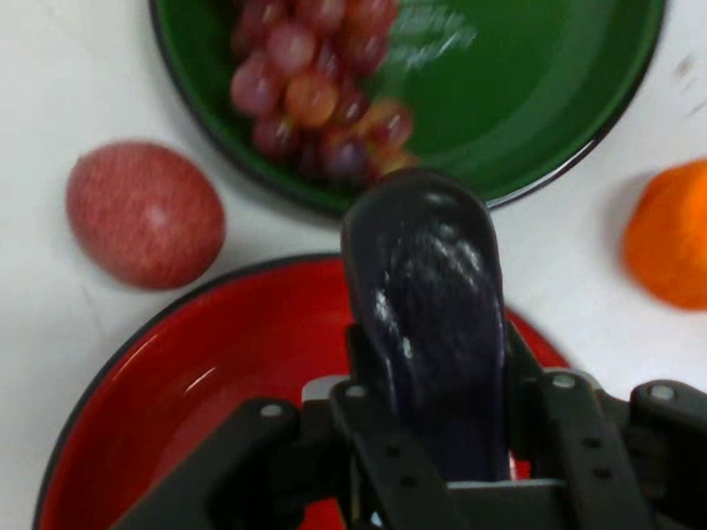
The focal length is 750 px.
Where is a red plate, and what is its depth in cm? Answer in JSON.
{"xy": [258, 333], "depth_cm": 32.5}
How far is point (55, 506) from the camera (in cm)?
30.1
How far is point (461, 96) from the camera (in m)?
0.338
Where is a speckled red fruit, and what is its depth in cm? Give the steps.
Pixel: (145, 215)
Edges: (67, 215), (223, 215)
Apparent span = 223 − 67 = 156 px
Physical span ≈ 6.0 cm
Distance from the camera = focal length × physical span ÷ apparent span = 750 × 6.0 ÷ 156 = 28.8 cm
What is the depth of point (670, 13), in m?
0.344
